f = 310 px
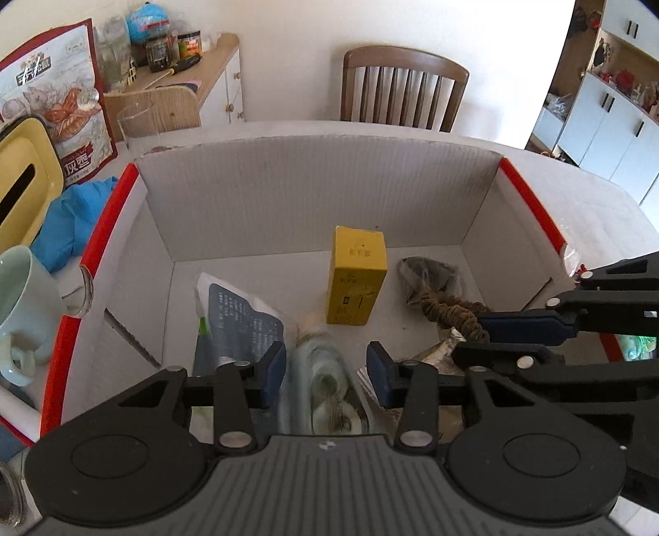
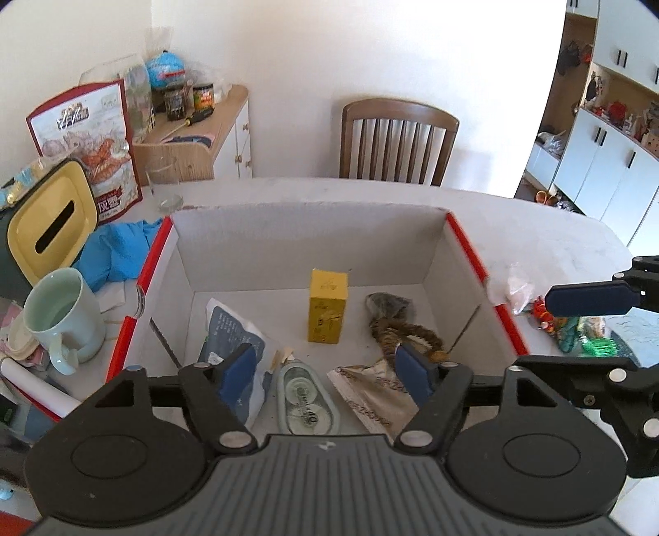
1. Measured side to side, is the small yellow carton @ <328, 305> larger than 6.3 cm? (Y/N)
N
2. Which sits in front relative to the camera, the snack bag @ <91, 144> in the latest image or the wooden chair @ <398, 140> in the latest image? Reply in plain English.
The snack bag is nearer the lens.
